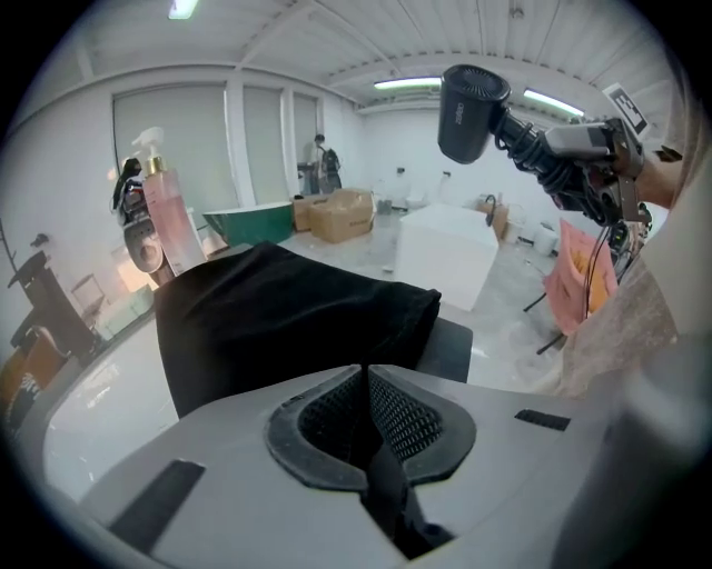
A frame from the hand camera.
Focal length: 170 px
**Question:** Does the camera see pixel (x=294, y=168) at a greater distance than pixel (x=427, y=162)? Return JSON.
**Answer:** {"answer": false}

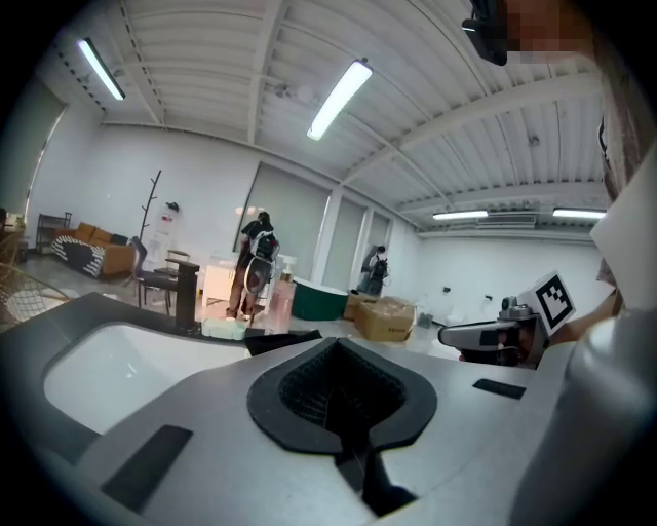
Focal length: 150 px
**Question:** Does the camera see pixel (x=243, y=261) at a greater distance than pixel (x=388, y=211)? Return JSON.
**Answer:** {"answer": false}

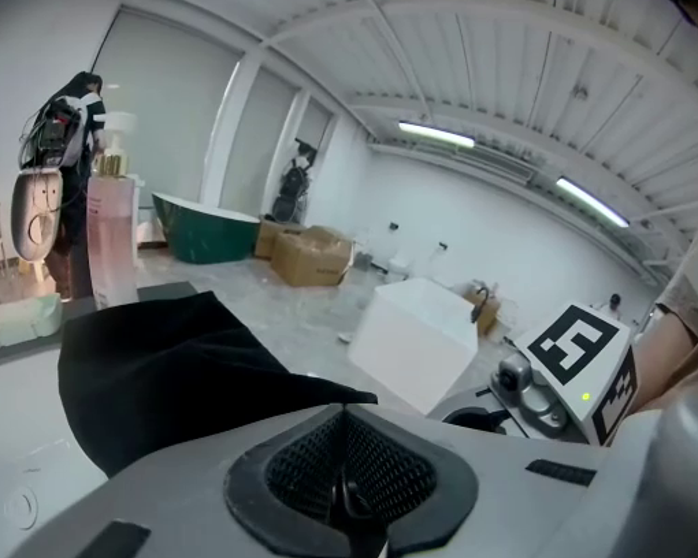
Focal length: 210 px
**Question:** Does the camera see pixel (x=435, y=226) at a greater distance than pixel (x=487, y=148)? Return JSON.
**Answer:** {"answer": true}

